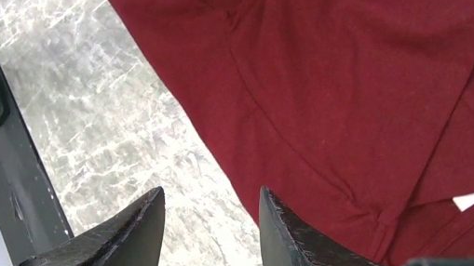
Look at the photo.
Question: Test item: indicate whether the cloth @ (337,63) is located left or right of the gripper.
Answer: The cloth @ (337,63)? right.

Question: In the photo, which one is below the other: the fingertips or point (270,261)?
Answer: Point (270,261) appears below the fingertips in the photo.

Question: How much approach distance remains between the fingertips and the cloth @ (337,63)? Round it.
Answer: Around 15cm to go.

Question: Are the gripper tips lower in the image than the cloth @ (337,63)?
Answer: Yes.

